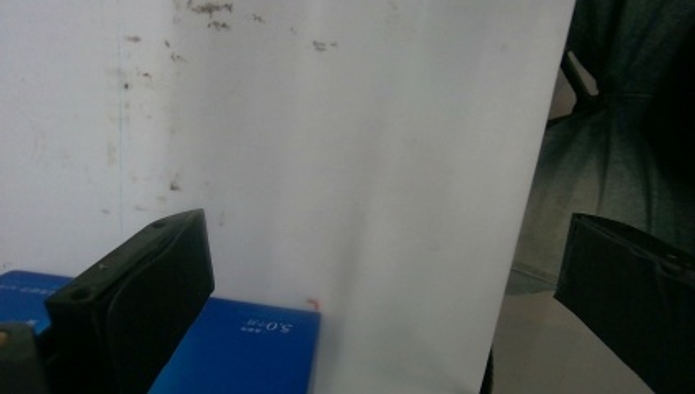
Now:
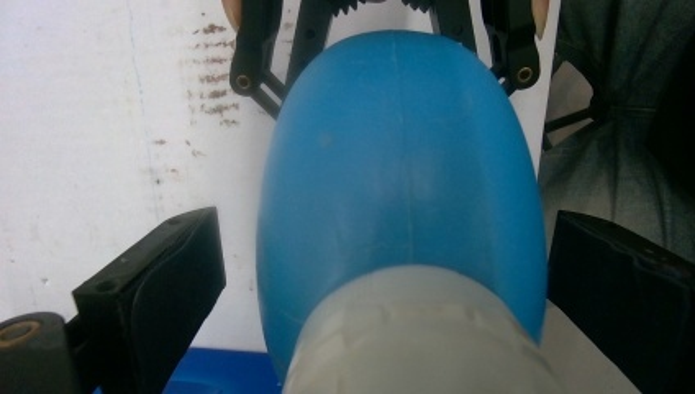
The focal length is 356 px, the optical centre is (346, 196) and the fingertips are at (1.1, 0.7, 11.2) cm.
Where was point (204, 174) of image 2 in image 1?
[181, 84]
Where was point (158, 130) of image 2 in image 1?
[133, 24]
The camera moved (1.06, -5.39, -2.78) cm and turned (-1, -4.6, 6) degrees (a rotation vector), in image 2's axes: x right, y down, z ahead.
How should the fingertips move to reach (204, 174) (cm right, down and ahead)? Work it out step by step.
Match in image 1: (181, 84)
Lens distortion: small
With the camera's turn undone = (181, 84) rotated by (1, 4.6, -6) degrees = (203, 97)
Shift in y = 97 - 174 = -77 px
Pixels from centre = 97 - 196 = -99 px
Depth = (focal length × move down - pixels from centre × move ahead) / shift = (356 × (-5.39) - (-99) × (-2.78)) / (-77) = (-1918.84 - 275.22) / (-77) = -2194.06 / (-77) = 28.5 cm
Right of the camera = (x - centre x) × depth / focal length = (204 - 346) × 28.5 / 356 = -11.4 cm
Down from the camera = (y - centre y) × depth / focal length = (174 - 196) × 28.5 / 356 = -1.8 cm
From the fingertips = (right, down, depth) - fingertips = (-11.4, -1.8, 28.5) - (1.1, 0.7, 11.2) = (-12.5, -2.5, 17.3) cm
If I closed now, would that point be between the fingertips? no
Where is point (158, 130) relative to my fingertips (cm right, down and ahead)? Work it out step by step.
Match in image 1: (133, 24)
Lens distortion: small
With the camera's turn undone = (133, 24) rotated by (1, 4.6, -6) degrees = (152, 45)
Shift in y = 45 - 130 = -85 px
Pixels from centre = 45 - 196 = -151 px
Depth = (focal length × move down - pixels from centre × move ahead) / shift = (356 × (-5.39) - (-151) × (-2.78)) / (-85) = (-1918.84 - 419.78) / (-85) = -2338.62 / (-85) = 27.5 cm
Right of the camera = (x - centre x) × depth / focal length = (158 - 346) × 27.5 / 356 = -14.5 cm
Down from the camera = (y - centre y) × depth / focal length = (130 - 196) × 27.5 / 356 = -5.1 cm
From the fingertips = (right, down, depth) - fingertips = (-14.5, -5.1, 27.5) - (1.1, 0.7, 11.2) = (-15.6, -5.8, 16.3) cm
If I closed now, would that point be between the fingertips? no
